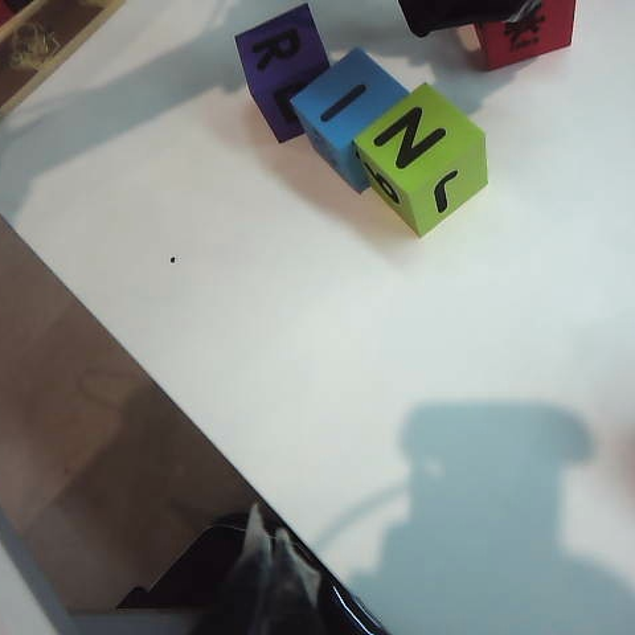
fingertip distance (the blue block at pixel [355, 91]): 29.5 cm
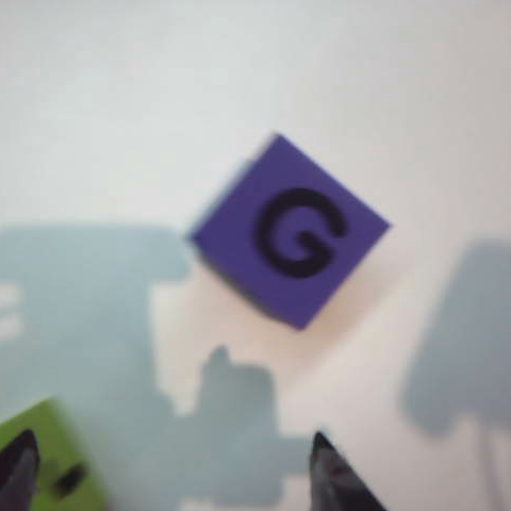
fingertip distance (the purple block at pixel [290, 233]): 8.0 cm
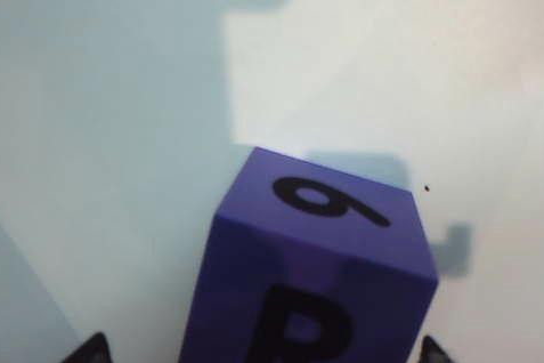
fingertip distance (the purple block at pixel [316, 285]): 2.2 cm
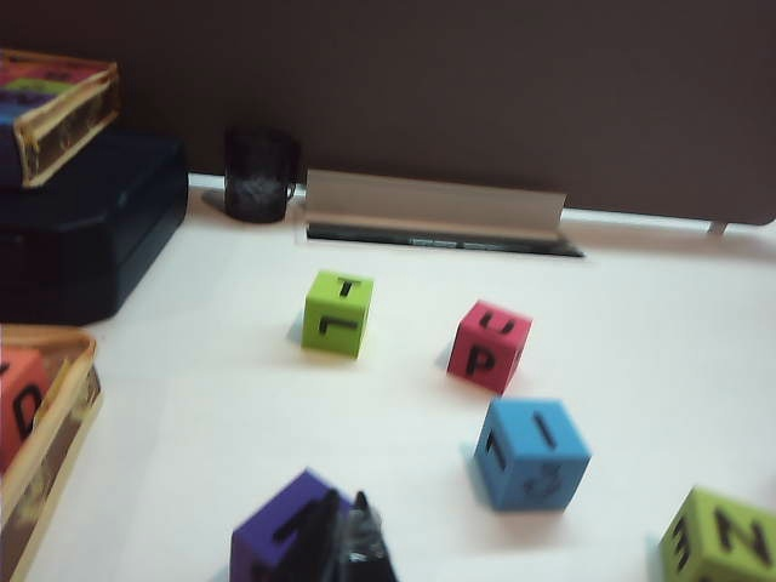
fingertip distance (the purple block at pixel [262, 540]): 18.1 cm
